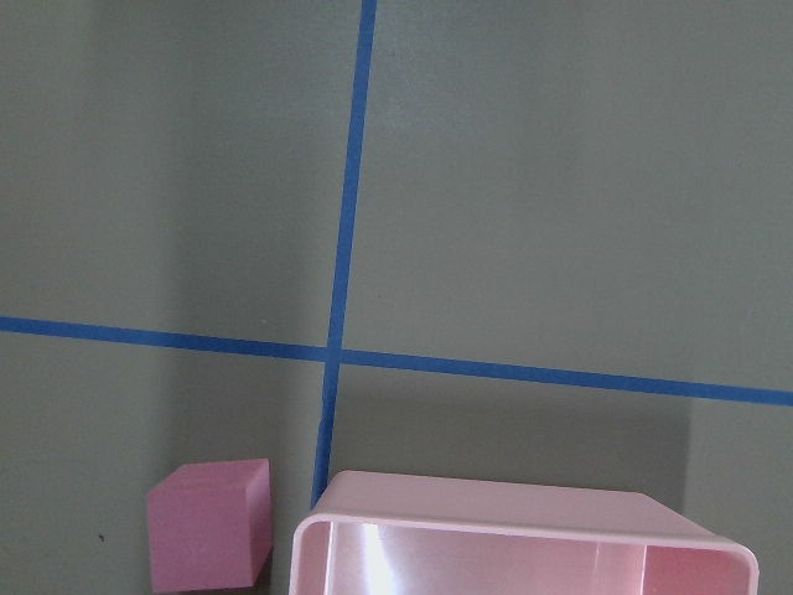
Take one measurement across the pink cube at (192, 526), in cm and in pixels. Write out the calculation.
Real size ≈ 8.2 cm
Edge pixels: (147, 529), (272, 522)
Apparent size = √((272 - 147)² + (529 - 522)²) = 125 px
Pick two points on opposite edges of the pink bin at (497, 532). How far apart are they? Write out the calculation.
Real size ≈ 23.2 cm
Edge pixels: (295, 533), (713, 533)
Apparent size = 713 - 295 = 418 px
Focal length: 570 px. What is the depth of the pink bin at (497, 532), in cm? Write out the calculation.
Distance = focal length × real size / apparent size = 570 × 23.2 / 418 = 31.6 cm
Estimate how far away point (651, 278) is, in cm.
40.3
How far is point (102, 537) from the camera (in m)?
0.400
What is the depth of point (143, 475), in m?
0.399
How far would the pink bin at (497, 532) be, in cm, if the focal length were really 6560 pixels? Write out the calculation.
Distance = focal length × real size / apparent size = 6560 × 23.2 / 418 = 364.1 cm
